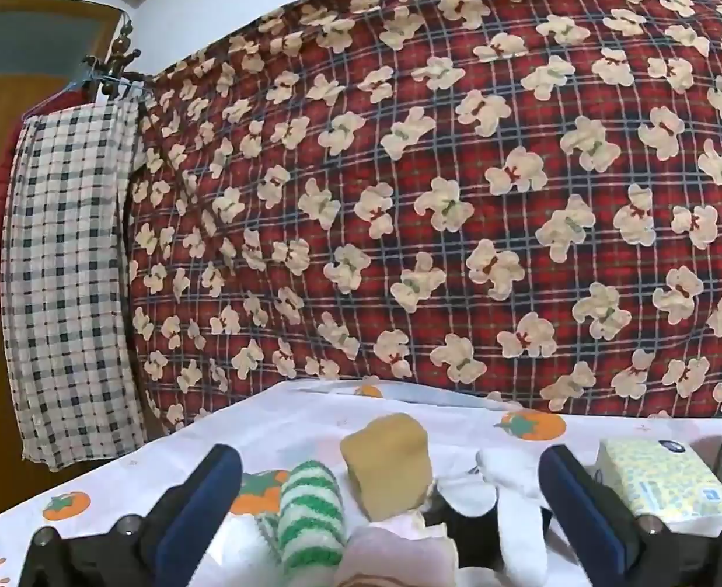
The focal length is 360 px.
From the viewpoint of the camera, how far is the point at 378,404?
50.5 centimetres

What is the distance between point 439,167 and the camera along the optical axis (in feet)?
1.439

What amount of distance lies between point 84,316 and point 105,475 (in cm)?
60.0

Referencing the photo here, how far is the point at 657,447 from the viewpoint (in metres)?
0.197

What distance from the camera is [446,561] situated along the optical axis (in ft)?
0.340

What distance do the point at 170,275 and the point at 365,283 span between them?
0.529 meters

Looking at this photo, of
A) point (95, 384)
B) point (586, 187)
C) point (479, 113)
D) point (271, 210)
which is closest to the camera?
point (586, 187)

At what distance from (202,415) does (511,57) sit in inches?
35.95

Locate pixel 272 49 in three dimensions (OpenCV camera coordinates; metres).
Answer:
(-0.176, -0.472, 0.554)

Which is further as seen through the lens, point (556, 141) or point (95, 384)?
point (95, 384)

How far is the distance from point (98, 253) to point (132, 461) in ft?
2.096

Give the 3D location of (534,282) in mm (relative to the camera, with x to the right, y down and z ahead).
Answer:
(211, -18, 401)

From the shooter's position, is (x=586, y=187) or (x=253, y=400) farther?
(x=253, y=400)

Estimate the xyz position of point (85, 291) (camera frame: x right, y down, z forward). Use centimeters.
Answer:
(-70.1, -3.6, 71.2)

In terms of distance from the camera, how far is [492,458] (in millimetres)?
229

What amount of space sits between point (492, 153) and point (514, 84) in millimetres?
111

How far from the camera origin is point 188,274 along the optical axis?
74.6 cm

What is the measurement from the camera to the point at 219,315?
71.9cm

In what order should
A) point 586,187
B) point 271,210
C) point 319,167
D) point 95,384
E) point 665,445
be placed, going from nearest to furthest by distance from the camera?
point 665,445, point 586,187, point 319,167, point 271,210, point 95,384

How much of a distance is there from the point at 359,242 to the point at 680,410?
1.733 feet

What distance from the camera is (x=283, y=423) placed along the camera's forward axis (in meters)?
0.456

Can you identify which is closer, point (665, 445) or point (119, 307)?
point (665, 445)

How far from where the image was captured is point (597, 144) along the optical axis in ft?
1.116
